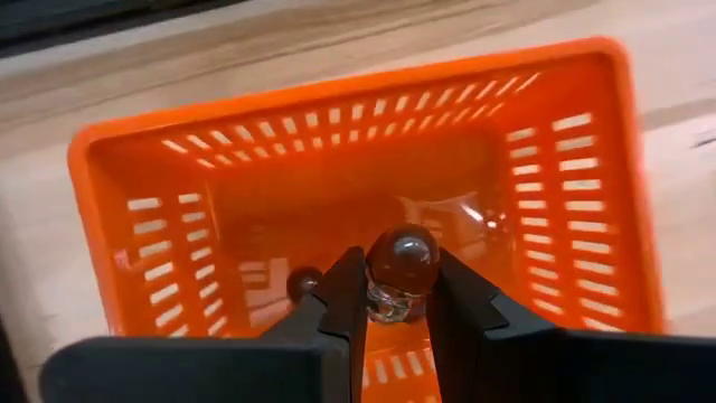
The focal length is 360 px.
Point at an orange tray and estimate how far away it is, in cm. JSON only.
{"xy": [232, 188], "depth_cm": 14.2}
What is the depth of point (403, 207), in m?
0.152
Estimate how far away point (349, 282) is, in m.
0.078
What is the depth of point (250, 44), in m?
0.145
